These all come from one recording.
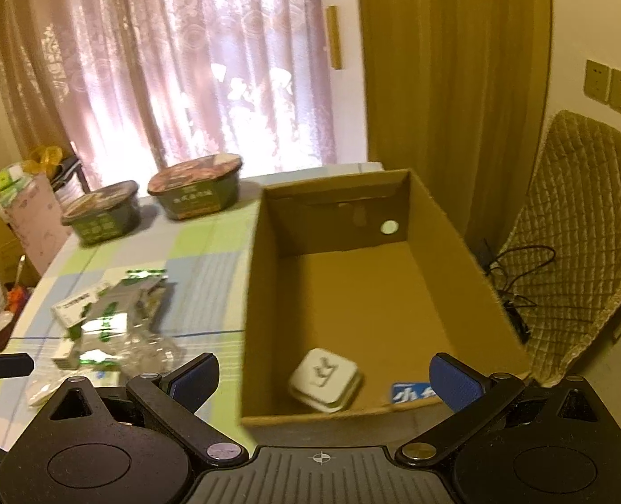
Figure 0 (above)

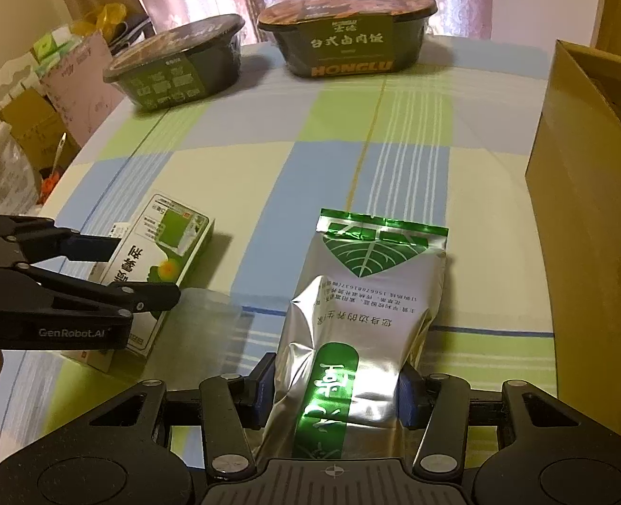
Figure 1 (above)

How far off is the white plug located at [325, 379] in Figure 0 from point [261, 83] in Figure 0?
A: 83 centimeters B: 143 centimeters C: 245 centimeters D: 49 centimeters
B
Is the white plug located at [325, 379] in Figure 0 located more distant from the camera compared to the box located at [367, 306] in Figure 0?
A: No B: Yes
A
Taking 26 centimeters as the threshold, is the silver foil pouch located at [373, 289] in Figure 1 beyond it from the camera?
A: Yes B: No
B
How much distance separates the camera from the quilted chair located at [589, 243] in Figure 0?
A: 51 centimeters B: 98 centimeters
A
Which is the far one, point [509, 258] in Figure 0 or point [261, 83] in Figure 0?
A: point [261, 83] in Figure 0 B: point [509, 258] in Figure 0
A
